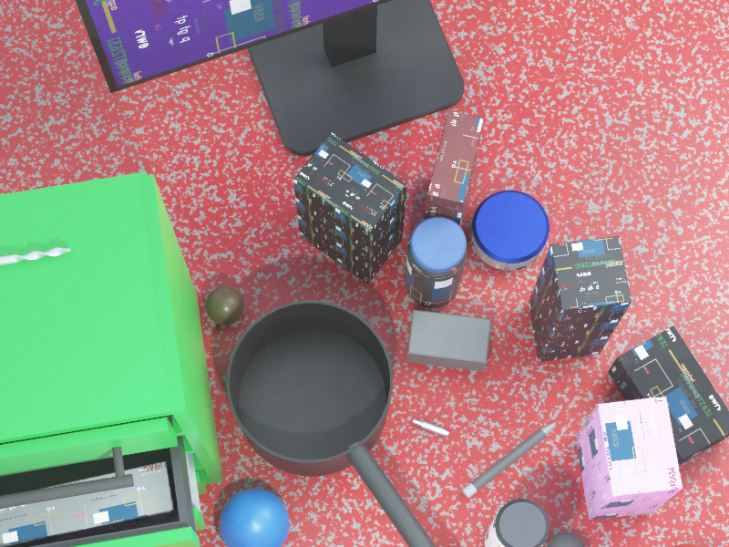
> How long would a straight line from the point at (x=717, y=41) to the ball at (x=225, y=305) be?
65 cm
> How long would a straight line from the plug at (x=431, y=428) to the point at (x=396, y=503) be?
14 cm
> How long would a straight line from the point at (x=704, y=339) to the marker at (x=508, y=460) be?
26 cm
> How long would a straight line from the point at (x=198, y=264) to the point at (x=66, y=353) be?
41 cm
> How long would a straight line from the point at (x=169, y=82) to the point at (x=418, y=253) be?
40 cm
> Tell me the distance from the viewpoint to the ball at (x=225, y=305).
161 cm
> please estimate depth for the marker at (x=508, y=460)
159 cm
